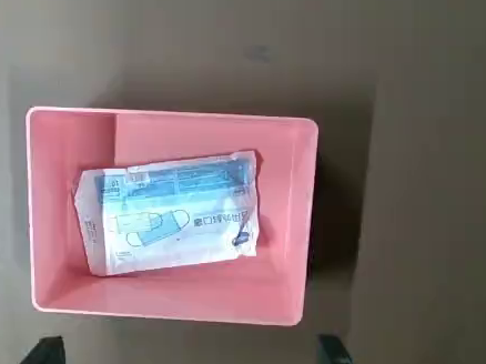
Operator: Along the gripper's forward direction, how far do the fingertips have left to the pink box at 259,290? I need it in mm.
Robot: 410
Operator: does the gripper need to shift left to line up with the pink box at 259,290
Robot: No.
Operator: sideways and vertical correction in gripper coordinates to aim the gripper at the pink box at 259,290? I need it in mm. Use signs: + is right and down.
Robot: [62, 129]
